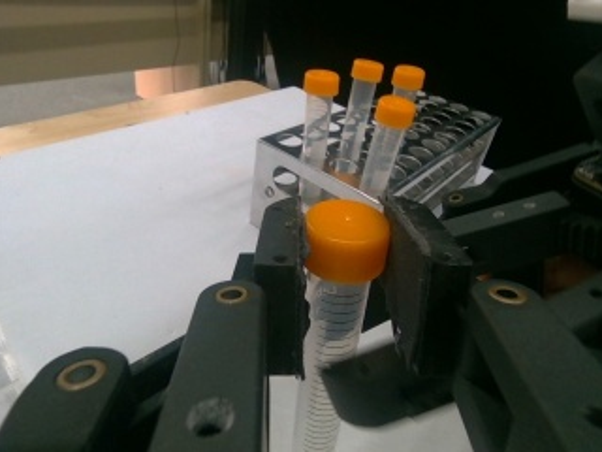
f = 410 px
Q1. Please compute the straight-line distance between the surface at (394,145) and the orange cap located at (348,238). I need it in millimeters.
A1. 160 mm.

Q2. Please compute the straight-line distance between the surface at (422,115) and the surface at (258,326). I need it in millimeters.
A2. 353 mm.

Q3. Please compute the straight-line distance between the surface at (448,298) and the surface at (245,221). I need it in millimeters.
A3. 265 mm.

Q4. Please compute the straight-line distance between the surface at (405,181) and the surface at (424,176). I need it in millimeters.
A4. 27 mm.

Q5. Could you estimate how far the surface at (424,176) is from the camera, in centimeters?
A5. 28.6 cm.

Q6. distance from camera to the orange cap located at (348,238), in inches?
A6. 3.5 in.

